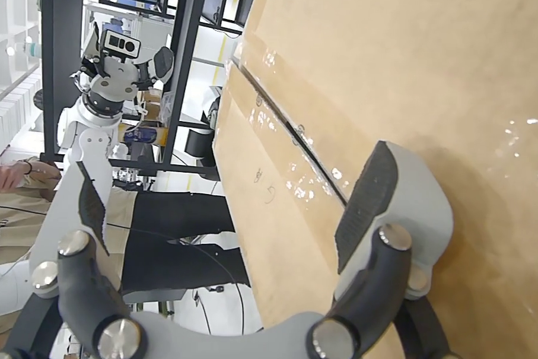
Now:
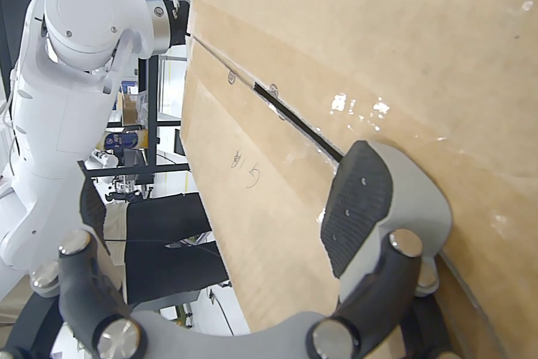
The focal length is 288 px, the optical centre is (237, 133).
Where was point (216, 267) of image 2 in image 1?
[213, 270]
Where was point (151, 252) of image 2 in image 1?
[152, 245]
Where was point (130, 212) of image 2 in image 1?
[138, 202]
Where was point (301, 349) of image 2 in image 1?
on the gripper
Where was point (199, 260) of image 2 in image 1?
[196, 261]
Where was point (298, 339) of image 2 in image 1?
on the gripper
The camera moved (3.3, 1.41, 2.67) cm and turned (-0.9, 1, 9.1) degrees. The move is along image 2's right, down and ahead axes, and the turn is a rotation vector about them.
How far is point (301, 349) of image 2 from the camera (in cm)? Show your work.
In image 1: it moves with the camera, so can't triangulate
Depth by eye ≈ 5.8 cm
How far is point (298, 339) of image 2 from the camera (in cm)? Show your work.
In image 1: it moves with the camera, so can't triangulate
Depth by eye ≈ 6.0 cm
